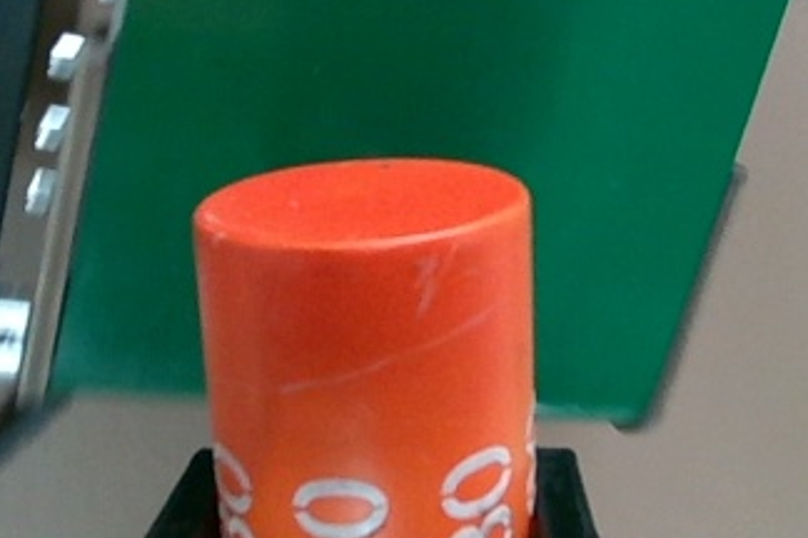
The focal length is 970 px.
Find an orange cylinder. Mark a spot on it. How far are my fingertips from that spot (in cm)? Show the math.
Where the fingertips would meet: at (386, 500), depth ~ 16.4 cm
Orange cylinder: at (365, 285), depth ~ 11.1 cm
Forward = object depth - fingertip depth = 11.1 - 16.4 = -5.3 cm
Right of the fingertips ~ 0.1 cm
Down from the fingertips ~ -4.5 cm
Distance = sqrt(forward**2 + right**2 + down**2) = sqrt((-5.3)**2 + 0.1**2 + (-4.5)**2) = 7.0 cm
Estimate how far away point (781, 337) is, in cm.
36.2
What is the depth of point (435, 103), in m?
0.211
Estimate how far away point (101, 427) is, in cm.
28.1
